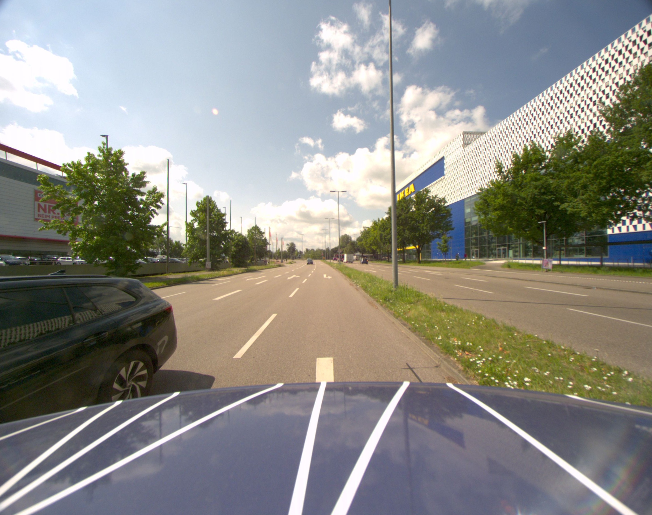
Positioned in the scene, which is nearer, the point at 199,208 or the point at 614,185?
the point at 614,185

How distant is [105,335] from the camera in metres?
2.37

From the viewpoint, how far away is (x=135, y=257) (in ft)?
65.7

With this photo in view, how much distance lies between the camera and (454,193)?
65.5 metres

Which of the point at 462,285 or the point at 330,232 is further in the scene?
the point at 330,232

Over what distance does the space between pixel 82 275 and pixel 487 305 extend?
29411 mm

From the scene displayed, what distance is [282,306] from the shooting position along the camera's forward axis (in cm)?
856

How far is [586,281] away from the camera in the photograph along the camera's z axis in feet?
50.6

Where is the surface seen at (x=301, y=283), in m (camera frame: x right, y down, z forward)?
(-1.64, 1.74, 16.25)

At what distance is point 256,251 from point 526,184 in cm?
4854

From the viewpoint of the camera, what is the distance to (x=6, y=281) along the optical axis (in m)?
15.8

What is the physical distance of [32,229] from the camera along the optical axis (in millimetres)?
62347

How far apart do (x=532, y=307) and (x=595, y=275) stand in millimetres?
17060

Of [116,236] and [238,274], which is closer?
[116,236]

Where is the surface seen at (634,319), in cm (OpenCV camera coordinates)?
(817, 166, 655)

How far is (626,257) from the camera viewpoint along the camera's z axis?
30502 mm

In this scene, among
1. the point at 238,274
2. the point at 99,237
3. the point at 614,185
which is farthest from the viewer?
the point at 238,274

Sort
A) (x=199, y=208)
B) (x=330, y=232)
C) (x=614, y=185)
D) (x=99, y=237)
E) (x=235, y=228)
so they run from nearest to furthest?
(x=614, y=185) < (x=99, y=237) < (x=199, y=208) < (x=235, y=228) < (x=330, y=232)

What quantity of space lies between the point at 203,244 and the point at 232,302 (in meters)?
27.9

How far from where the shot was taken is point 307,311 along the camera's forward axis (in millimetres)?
7644

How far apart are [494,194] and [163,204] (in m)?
35.7

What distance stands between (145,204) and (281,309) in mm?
19020

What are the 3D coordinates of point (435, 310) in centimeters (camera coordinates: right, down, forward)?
(292, 142, 654)
